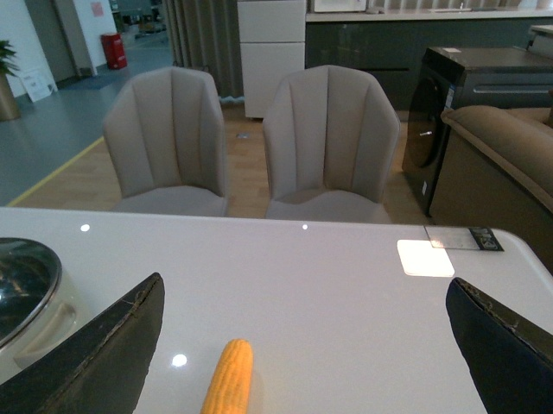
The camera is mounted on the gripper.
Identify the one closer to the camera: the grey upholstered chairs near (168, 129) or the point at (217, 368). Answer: point at (217, 368)
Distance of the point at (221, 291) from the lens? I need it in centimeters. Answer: 58.9
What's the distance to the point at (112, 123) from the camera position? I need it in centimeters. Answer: 125.1
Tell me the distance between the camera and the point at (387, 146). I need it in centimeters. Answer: 114.0
